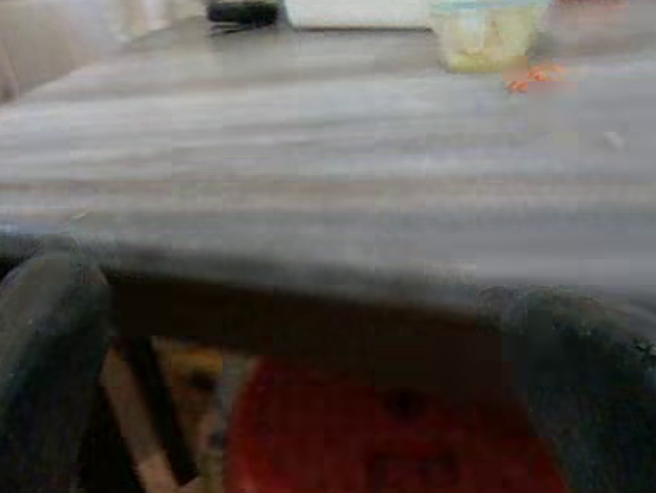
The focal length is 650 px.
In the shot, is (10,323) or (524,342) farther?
(524,342)

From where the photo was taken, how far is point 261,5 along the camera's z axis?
24.64 inches

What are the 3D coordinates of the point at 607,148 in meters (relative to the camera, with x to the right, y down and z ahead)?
(0.110, -0.038, 0.265)

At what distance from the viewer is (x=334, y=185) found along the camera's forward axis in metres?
0.271

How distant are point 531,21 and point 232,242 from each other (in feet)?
0.798

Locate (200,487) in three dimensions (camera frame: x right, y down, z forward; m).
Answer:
(-0.216, 0.410, 1.084)

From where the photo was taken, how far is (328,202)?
26.0 centimetres

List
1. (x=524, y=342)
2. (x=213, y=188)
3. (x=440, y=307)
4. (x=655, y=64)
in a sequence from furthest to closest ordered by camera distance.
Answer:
(x=655, y=64) → (x=213, y=188) → (x=440, y=307) → (x=524, y=342)

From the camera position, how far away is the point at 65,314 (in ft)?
0.261

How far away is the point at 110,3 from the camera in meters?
0.964

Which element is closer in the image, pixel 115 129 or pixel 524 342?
pixel 524 342

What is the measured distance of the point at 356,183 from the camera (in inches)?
10.61

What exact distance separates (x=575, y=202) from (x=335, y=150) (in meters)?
0.113

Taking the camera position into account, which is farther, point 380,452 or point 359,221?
point 380,452

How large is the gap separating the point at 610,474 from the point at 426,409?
438 millimetres

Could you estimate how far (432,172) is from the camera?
0.268 metres

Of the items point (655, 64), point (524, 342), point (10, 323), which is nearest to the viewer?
point (10, 323)

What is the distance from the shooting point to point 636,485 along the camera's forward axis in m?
0.075

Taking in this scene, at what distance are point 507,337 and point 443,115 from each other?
23.4cm

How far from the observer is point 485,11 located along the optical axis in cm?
38.4

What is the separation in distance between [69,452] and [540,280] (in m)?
0.155

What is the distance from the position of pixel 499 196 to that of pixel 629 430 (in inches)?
6.85

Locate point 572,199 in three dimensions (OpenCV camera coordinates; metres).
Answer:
(0.085, -0.016, 0.234)
